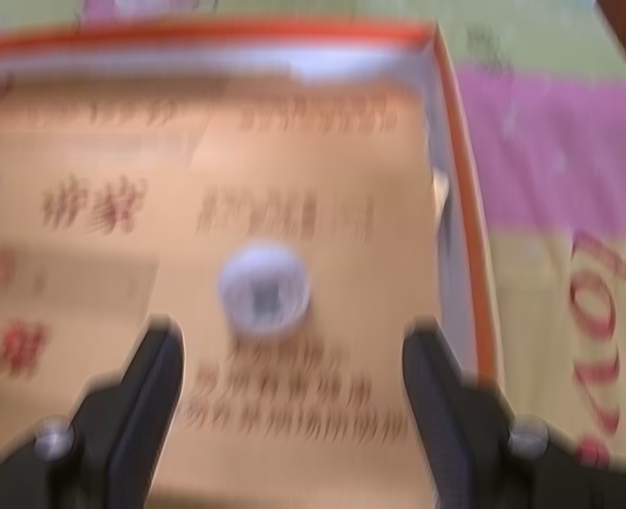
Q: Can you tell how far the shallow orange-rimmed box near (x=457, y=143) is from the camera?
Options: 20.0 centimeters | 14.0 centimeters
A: 20.0 centimeters
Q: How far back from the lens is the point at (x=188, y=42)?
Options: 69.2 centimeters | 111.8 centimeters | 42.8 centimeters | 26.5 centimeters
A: 26.5 centimeters
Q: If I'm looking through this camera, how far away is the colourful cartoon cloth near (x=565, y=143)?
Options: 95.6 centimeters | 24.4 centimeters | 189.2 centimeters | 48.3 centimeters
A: 24.4 centimeters
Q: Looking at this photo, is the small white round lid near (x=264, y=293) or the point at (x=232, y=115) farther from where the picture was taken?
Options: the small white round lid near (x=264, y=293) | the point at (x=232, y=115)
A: the point at (x=232, y=115)
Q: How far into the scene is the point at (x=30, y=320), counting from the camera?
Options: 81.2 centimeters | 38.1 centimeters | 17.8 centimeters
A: 17.8 centimeters
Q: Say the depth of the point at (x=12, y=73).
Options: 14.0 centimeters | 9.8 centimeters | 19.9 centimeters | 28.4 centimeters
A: 28.4 centimeters
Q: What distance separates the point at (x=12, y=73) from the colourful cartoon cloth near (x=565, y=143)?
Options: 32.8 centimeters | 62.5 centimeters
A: 32.8 centimeters
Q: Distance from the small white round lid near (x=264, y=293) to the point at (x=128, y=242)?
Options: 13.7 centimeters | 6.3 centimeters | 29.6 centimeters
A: 6.3 centimeters
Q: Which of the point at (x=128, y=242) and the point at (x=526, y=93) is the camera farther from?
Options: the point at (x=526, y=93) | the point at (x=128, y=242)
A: the point at (x=526, y=93)
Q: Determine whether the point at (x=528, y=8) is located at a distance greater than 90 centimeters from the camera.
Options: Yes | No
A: No
